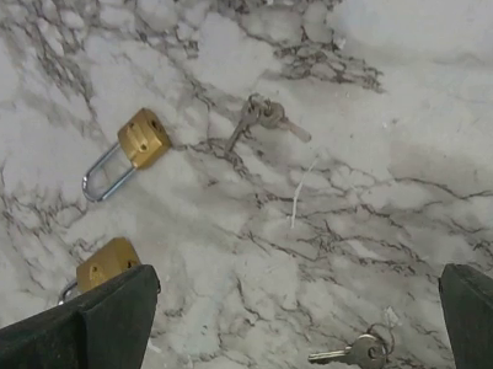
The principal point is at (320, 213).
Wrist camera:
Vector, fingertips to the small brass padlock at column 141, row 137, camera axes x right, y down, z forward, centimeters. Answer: (-10.3, -6.5, 14.7)
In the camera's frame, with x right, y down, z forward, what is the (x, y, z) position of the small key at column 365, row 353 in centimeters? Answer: (2.3, 7.2, 24.8)
